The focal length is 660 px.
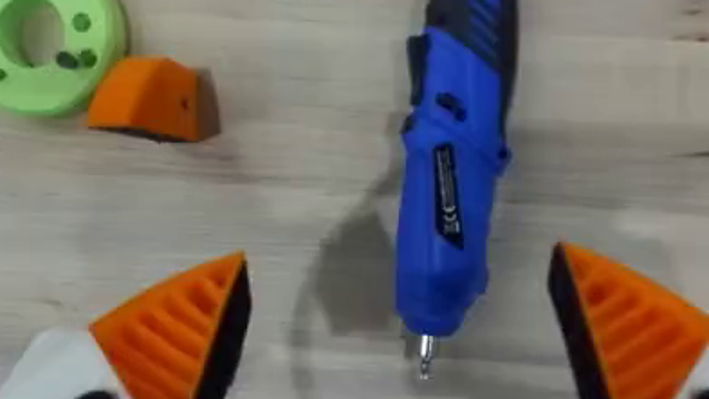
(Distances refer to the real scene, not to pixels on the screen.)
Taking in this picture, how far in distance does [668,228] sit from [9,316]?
0.376 metres

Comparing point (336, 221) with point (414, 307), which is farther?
point (336, 221)

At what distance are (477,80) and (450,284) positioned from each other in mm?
101

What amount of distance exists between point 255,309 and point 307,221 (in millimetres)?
59

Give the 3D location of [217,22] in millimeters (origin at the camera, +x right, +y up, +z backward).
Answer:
(-76, 98, -375)

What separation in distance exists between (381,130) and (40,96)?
18.4 cm

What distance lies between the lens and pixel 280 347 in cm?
37.3

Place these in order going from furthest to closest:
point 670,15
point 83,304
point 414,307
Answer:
point 83,304, point 670,15, point 414,307

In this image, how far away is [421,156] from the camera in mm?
325

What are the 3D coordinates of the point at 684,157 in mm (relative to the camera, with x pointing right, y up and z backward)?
(178, 22, -350)

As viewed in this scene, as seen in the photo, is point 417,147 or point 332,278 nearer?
point 417,147

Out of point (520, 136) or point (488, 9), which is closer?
point (488, 9)

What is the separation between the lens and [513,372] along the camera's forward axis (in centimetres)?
36.0

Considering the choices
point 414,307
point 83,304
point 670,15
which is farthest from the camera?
point 83,304

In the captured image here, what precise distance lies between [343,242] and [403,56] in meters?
0.108

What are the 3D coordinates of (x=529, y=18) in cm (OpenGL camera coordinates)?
(9.5, 9.8, -35.8)

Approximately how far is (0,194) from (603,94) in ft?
1.127

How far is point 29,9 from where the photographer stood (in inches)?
14.91

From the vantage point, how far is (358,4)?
1.205ft

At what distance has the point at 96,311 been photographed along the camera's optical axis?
38.4cm

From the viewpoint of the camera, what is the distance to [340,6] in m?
0.368

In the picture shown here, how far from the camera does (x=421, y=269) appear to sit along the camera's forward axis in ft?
1.052

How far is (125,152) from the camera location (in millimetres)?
381
